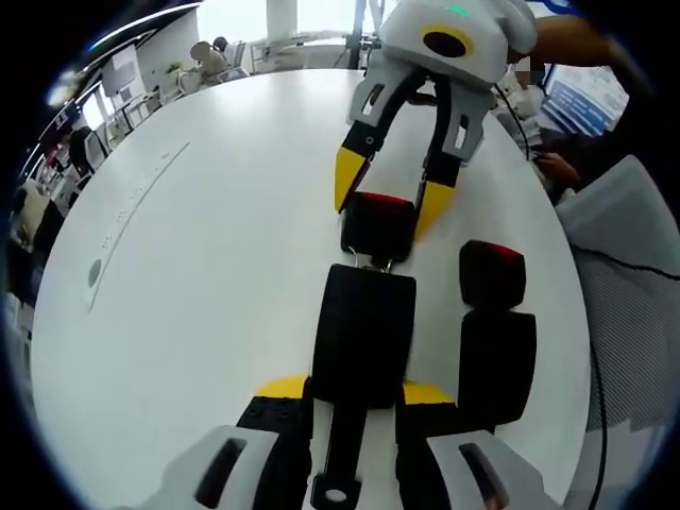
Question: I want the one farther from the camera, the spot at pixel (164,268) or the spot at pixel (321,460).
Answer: spot at pixel (164,268)

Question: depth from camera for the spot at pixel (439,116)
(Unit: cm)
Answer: 12.4

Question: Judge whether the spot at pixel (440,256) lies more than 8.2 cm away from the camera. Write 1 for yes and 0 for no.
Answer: 1

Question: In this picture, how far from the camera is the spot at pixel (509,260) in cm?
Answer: 13.2

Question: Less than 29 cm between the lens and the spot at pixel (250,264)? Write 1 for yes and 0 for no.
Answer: 1

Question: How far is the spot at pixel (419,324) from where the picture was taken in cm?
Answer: 14.1

